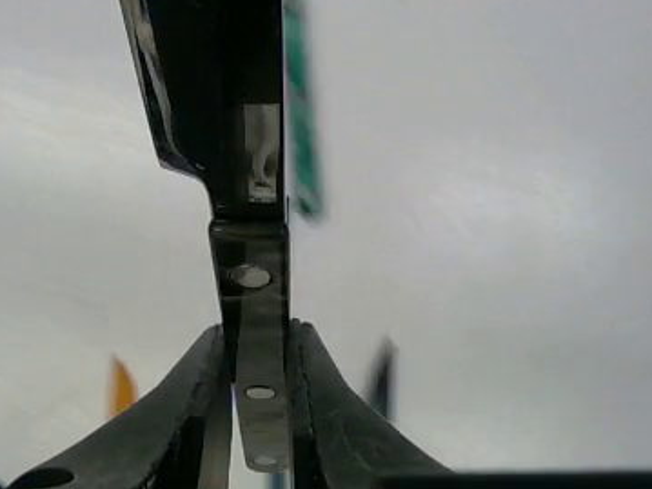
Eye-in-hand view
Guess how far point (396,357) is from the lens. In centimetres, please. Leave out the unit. 35.1
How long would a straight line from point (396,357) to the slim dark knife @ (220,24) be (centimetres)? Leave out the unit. 28.3
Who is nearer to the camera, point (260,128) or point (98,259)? point (260,128)
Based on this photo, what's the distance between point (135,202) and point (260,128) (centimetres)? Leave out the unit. 26.6
